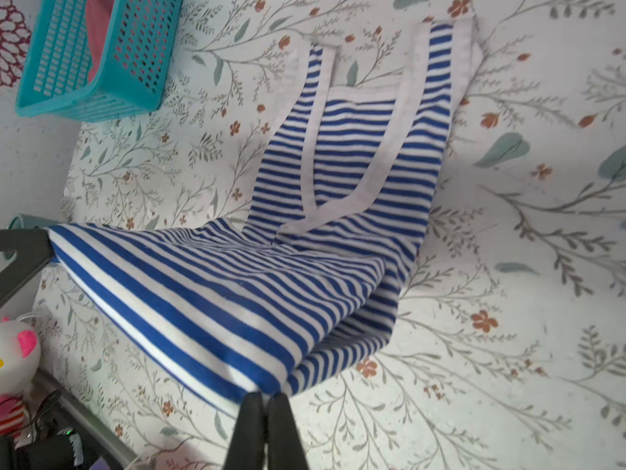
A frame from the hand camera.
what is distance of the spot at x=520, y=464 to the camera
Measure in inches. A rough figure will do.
Its depth is about 8 in.

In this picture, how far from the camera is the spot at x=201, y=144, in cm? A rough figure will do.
The depth is 38 cm.

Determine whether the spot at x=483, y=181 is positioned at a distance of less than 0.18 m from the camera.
no

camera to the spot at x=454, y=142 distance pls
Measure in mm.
It's about 261 mm away.

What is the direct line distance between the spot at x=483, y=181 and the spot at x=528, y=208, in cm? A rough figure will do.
My estimate is 3 cm.

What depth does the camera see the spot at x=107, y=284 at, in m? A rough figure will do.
Maybe 0.12 m.

